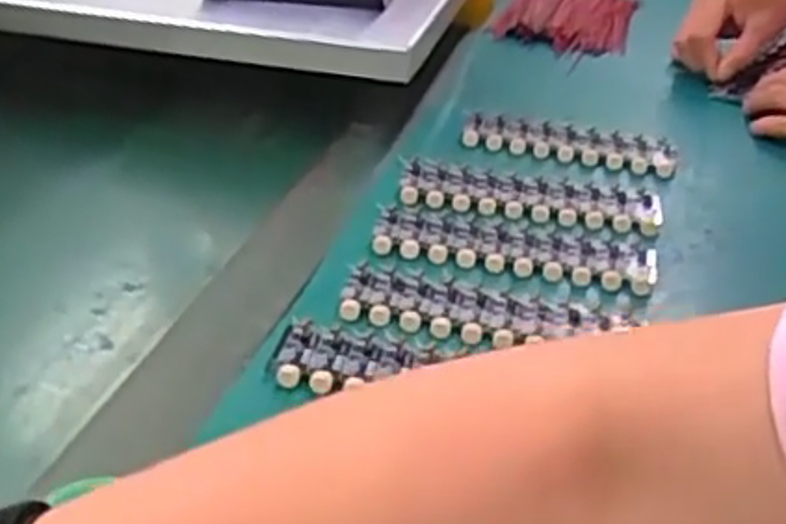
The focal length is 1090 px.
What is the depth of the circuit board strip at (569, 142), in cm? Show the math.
Edges: (463, 125), (678, 161)
Real size ≈ 14.4 cm
Size in pixels = √((678 − 463)² + (161 − 125)²) = 218 px
Distance = focal length × real size / size in pixels = 1090 × 14.4 / 218 = 72.0 cm
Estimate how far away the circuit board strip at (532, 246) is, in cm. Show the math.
Edges: (373, 227), (658, 272)
Real size ≈ 16.1 cm
Size in pixels = √((658 − 373)² + (272 − 227)²) = 289 px
Distance = focal length × real size / size in pixels = 1090 × 16.1 / 289 = 60.7 cm
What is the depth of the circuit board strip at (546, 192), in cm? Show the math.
Edges: (401, 181), (663, 215)
Real size ≈ 15.9 cm
Size in pixels = √((663 − 401)² + (215 − 181)²) = 264 px
Distance = focal length × real size / size in pixels = 1090 × 15.9 / 264 = 65.6 cm
